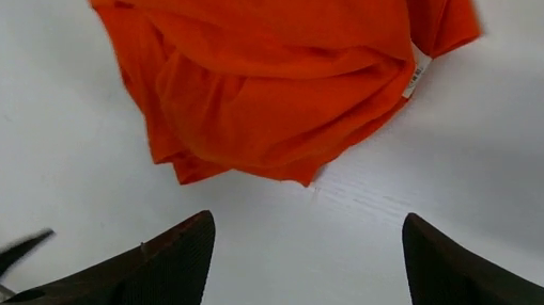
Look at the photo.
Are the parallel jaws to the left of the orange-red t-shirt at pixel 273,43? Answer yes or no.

No.

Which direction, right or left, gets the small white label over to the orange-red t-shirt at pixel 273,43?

Left.

